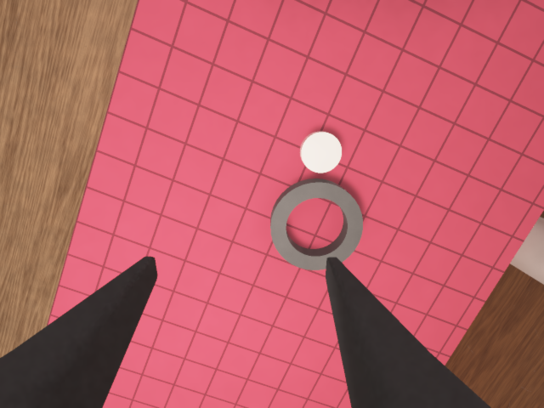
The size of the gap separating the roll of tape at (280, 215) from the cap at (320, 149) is 10 mm.
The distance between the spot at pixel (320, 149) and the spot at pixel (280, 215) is 92 mm.
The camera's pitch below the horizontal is 75 degrees.
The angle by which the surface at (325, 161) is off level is 0 degrees.
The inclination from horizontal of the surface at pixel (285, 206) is 0 degrees.
